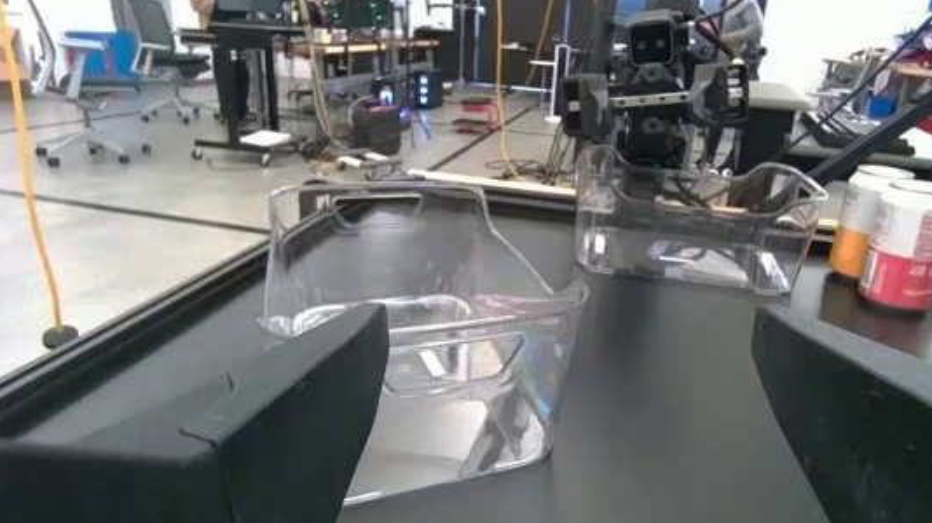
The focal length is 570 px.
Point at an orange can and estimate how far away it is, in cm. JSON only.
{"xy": [871, 178], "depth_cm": 61.0}
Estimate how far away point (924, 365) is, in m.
0.08
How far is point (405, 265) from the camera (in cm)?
56.2
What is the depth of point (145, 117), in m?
4.97
